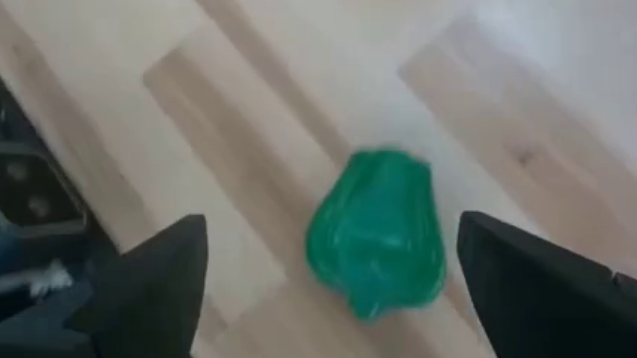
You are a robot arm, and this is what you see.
Who's closer to the camera, the spot at (409,187) or the spot at (60,49)?
spot at (409,187)

Checking: how far is the spot at (601,334) from the green toy at (376,234) (cm)?
9

i need the depth for the spot at (194,249)
In cm, please.
9

In terms of distance to the camera, which is greater: the spot at (12,176) or the spot at (601,334)?
spot at (12,176)

